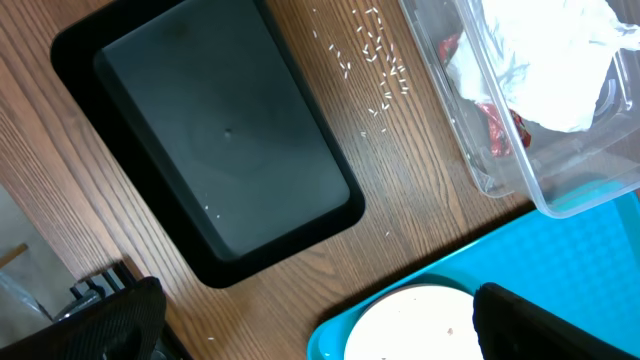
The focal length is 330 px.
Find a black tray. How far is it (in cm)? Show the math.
Location: (252, 179)
Edges: (124, 168), (302, 78)
Apparent span = sqrt((302 - 124)**2 + (168 - 78)**2) = 199 px
Physical span ~ 19.1 cm
Depth = focal length * physical span / apparent span = 330 * 19.1 / 199 = 31.7 cm
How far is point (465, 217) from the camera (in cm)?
36.6
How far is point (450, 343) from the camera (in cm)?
39.4
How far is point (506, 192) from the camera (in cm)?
35.5
